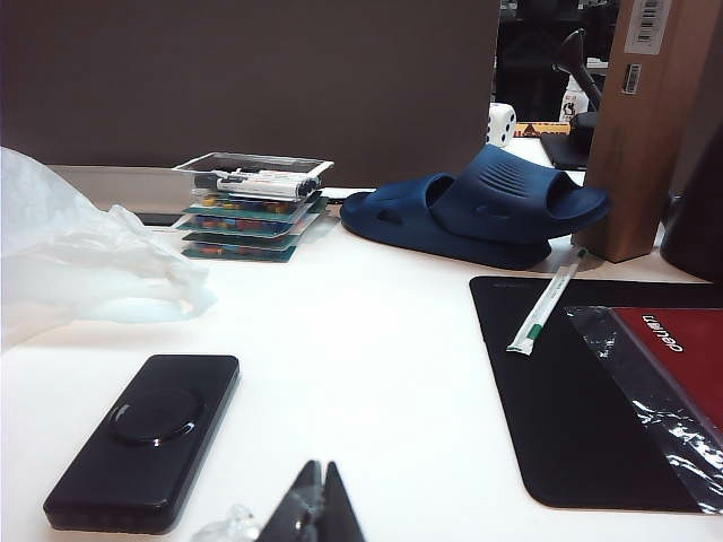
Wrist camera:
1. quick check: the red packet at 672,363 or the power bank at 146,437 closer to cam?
power bank
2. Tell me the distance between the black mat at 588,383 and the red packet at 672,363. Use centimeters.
8
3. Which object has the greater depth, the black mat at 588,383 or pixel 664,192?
pixel 664,192
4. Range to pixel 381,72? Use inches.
27
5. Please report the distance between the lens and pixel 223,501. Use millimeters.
292
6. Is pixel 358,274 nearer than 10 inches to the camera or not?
No.
